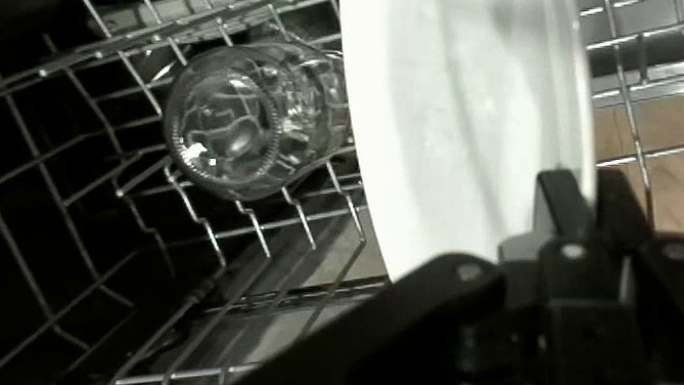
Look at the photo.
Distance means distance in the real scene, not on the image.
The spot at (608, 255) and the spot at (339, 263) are 45.4 centimeters apart.
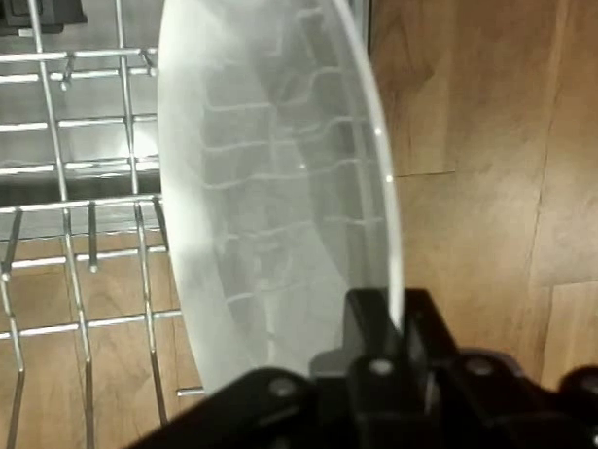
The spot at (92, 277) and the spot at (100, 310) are 5.8 centimeters apart.
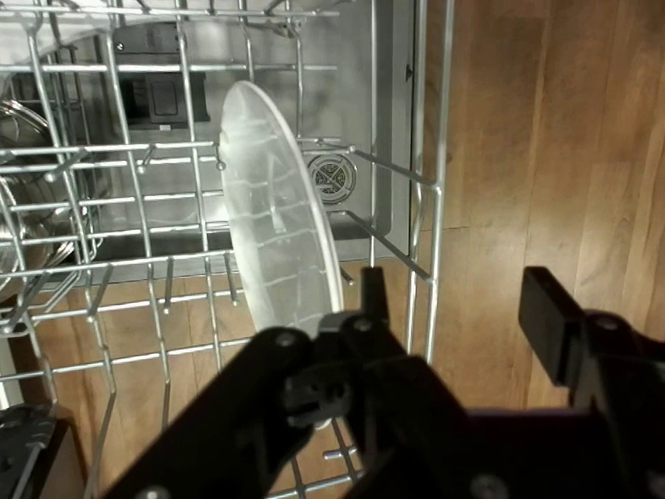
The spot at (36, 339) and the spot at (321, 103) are 46.7 centimeters apart.
